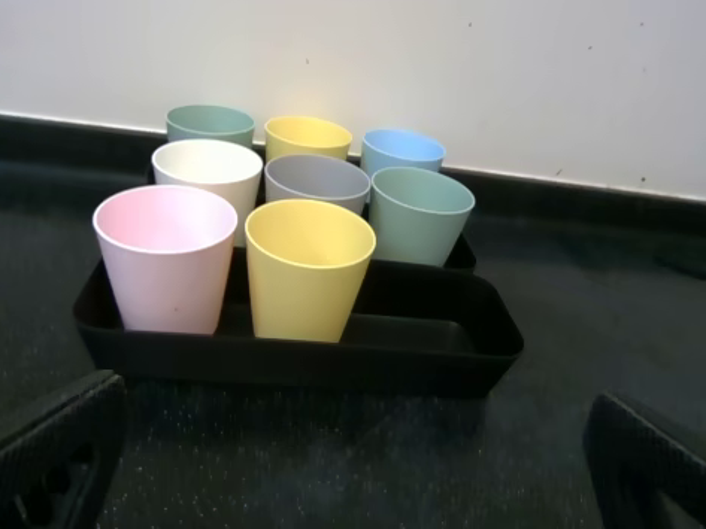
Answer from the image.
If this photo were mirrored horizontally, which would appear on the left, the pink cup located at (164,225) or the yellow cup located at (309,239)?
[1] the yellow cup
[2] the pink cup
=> 1
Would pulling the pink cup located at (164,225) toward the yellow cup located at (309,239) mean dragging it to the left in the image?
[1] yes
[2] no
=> 2
